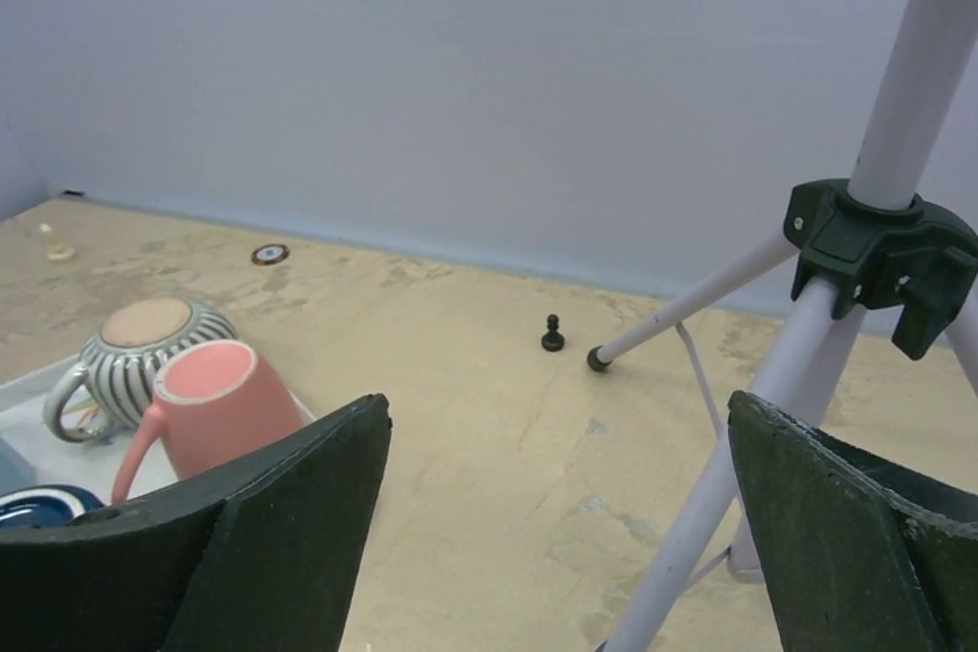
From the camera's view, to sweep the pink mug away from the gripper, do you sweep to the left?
Yes.
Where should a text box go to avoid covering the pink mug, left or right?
Right.
